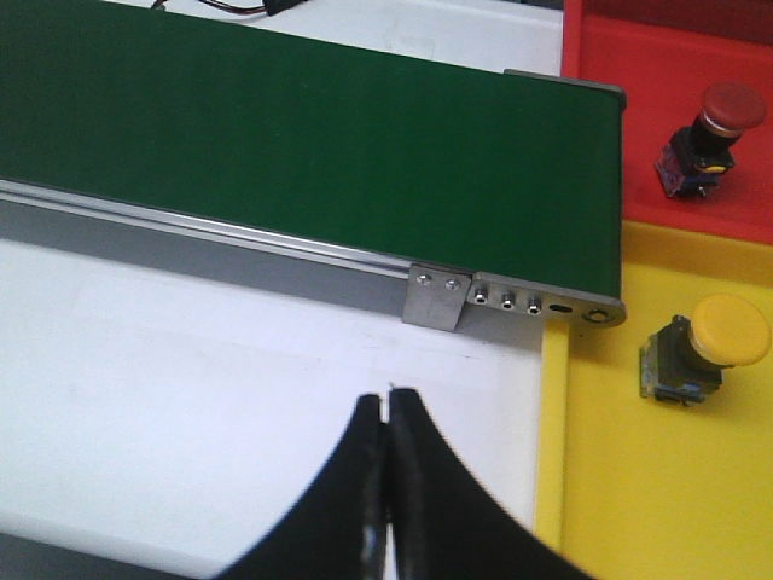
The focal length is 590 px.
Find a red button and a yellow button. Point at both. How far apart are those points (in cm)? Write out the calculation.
Red button: pixel (713, 127), depth ≈ 37.5 cm
Yellow button: pixel (707, 346), depth ≈ 29.2 cm
Offset across the image ≈ 13.6 cm
Depth offset = 37.5 - 29.2 = 8.3 cm
Total distance = sqrt(offset across the image^2 + depth offset^2) = sqrt(13.6^2 + 8.3^2) = 15.9 cm
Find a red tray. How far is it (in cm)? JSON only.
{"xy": [616, 73], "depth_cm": 49.1}
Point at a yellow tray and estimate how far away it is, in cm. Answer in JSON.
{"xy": [652, 485], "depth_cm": 32.8}
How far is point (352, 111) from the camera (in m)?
0.36
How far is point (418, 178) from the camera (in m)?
0.34
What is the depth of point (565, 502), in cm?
32.2
